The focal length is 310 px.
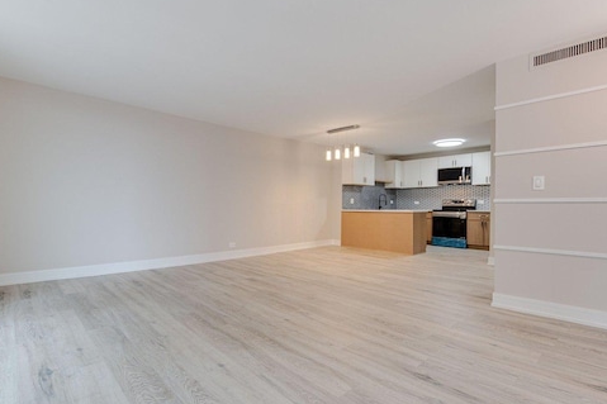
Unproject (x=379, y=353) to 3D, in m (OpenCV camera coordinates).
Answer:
(0.51, 1.05, 2.14)

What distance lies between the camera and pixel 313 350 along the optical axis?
7.13 feet

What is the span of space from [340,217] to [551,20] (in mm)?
5819

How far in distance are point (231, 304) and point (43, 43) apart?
3124mm

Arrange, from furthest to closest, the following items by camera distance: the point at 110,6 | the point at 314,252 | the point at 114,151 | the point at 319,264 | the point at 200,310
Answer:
1. the point at 314,252
2. the point at 319,264
3. the point at 114,151
4. the point at 200,310
5. the point at 110,6

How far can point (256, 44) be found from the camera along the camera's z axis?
9.82 feet

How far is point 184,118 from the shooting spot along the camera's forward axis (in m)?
5.33

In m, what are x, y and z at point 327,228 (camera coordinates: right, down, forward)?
(0.58, 0.71, 8.06)

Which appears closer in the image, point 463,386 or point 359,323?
point 463,386

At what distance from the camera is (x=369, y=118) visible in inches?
217

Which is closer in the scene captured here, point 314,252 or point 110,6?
point 110,6

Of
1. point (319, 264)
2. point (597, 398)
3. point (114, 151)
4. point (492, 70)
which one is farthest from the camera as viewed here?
point (319, 264)

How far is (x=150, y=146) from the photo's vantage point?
489 cm

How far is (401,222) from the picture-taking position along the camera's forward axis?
6871mm

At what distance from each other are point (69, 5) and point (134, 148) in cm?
260

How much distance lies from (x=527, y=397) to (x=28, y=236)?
5.20 m

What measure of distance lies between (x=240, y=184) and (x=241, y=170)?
0.92ft

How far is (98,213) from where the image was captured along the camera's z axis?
435cm

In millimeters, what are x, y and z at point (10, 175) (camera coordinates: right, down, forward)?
(-3667, -326, 3689)

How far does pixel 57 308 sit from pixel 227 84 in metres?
3.09

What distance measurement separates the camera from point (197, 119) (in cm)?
546

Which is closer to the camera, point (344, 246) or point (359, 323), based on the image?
point (359, 323)

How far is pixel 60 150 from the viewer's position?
406 centimetres
